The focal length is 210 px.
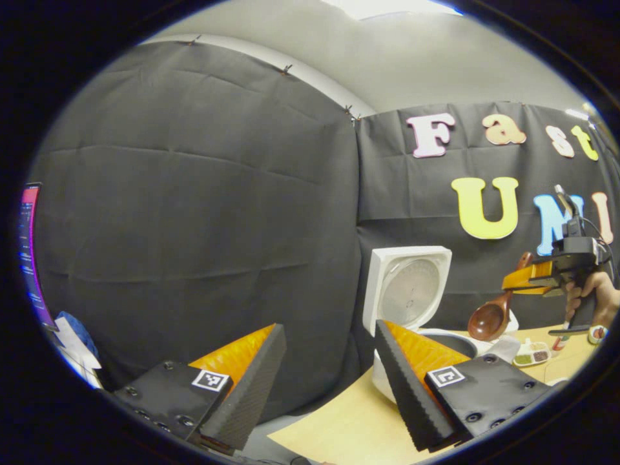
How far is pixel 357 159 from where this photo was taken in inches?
47.84

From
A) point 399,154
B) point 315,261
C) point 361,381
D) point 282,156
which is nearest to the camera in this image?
point 361,381

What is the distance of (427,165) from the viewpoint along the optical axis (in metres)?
0.922

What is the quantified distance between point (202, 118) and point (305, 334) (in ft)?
3.503

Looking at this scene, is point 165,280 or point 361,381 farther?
point 165,280

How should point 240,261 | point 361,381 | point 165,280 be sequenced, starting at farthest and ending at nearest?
point 240,261, point 165,280, point 361,381

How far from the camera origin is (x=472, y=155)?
29.40 inches

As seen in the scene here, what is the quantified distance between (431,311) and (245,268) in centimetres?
62.3

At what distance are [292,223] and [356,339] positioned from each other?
0.848m

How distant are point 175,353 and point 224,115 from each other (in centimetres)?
93.3

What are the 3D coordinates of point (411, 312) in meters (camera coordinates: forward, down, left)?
(0.477, 0.249, -0.273)

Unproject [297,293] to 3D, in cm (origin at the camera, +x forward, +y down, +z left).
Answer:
(83.1, 29.1, 5.6)

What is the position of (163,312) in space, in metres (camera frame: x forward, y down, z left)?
(0.449, 0.263, 0.438)

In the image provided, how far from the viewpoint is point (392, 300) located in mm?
452

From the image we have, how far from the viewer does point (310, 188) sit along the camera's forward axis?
3.062 feet

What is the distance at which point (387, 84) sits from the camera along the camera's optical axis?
2.011m

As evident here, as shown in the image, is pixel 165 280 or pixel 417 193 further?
pixel 417 193

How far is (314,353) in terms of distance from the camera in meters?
0.851

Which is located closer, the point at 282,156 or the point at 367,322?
the point at 367,322

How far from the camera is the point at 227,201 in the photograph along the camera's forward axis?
0.627 metres

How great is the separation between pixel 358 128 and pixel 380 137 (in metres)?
0.234

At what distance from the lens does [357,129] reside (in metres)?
1.288

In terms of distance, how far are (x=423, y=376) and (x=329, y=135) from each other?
1224 mm
